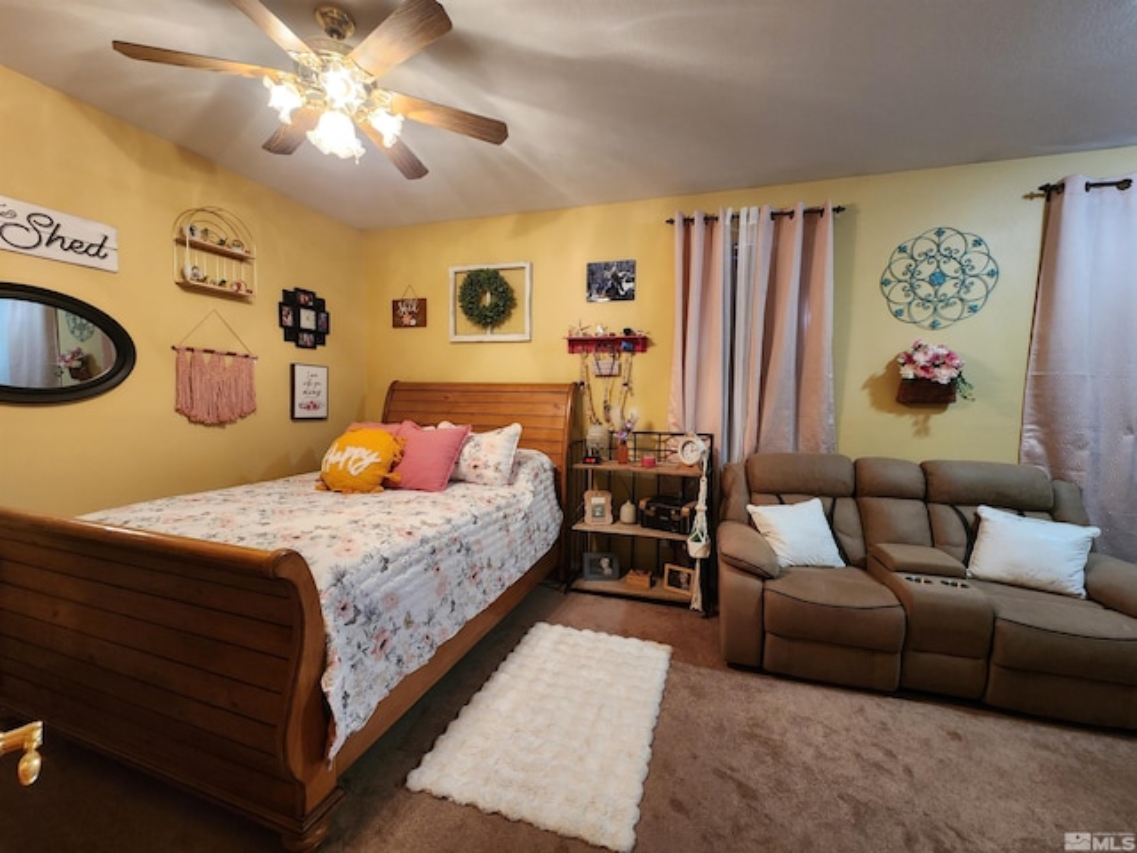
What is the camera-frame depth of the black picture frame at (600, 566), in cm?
305.7
